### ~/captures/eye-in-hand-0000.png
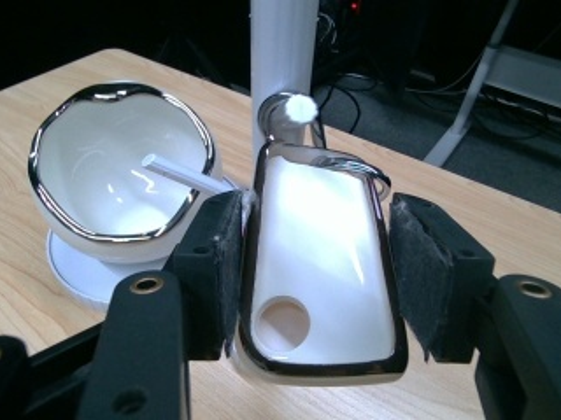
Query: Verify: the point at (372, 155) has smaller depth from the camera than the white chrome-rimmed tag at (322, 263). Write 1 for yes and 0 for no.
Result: 0
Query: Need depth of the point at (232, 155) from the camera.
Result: 42.8 cm
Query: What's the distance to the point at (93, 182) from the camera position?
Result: 30.8 cm
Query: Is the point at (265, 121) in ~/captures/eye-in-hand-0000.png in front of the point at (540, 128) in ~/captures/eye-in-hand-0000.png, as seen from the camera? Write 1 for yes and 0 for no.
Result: 1
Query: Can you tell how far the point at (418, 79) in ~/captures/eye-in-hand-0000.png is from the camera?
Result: 196.5 cm
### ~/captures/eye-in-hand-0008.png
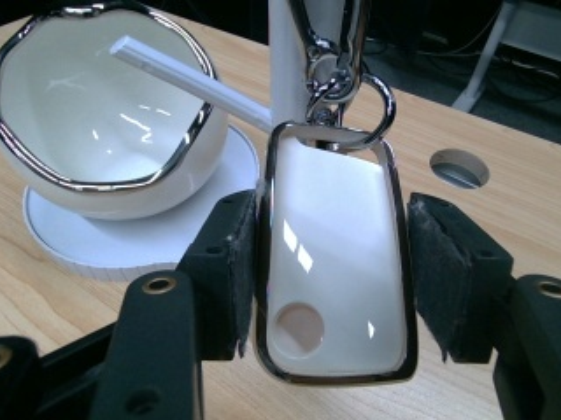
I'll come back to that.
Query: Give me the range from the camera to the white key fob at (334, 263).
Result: 8.2 cm
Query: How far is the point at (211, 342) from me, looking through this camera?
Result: 7.5 cm
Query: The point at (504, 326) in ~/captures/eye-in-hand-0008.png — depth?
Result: 6.7 cm
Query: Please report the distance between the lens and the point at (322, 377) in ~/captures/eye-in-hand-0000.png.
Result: 7.1 cm
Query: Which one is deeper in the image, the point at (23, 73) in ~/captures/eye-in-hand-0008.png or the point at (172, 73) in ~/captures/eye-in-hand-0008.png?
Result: The point at (23, 73) in ~/captures/eye-in-hand-0008.png
